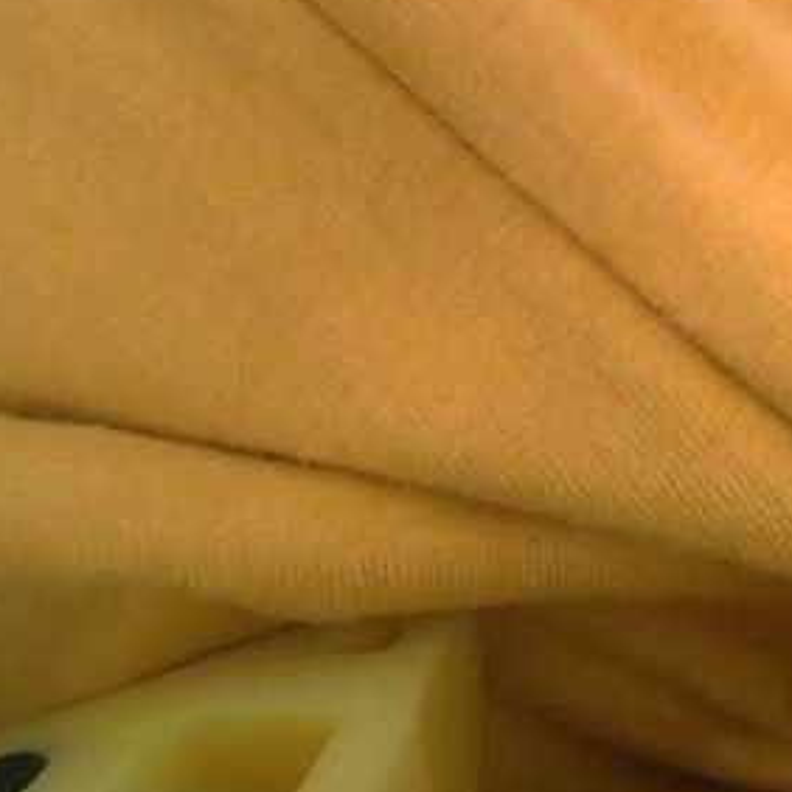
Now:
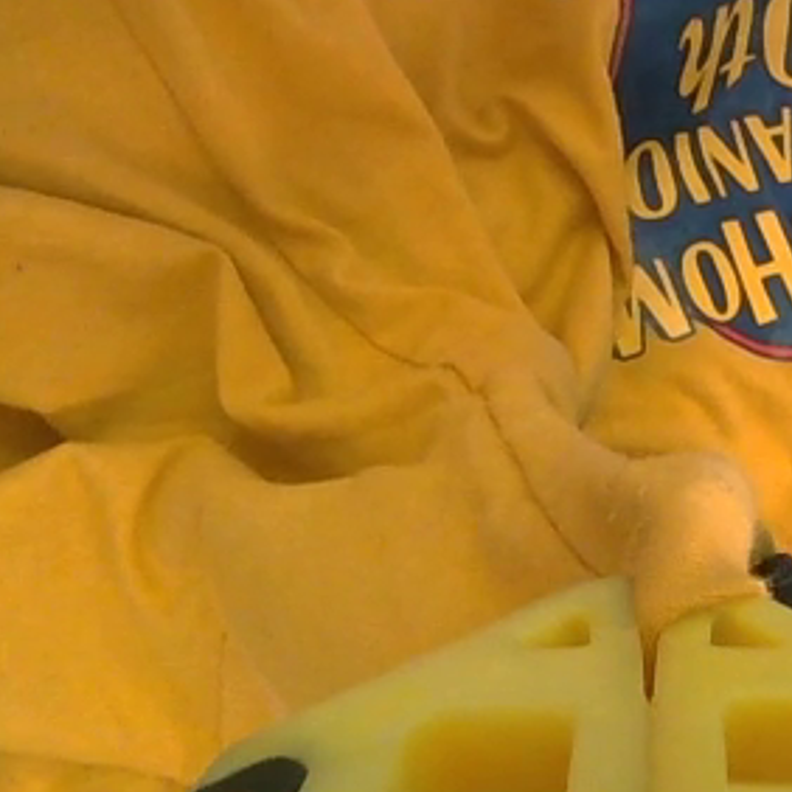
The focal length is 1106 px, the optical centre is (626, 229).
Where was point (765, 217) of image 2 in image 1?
out of view
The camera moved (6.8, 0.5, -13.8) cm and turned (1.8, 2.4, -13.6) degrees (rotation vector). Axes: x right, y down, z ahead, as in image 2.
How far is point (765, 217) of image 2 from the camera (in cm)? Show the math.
Same point in image 1: out of view, so can't triangulate
Estimated depth ≈ 32.1 cm
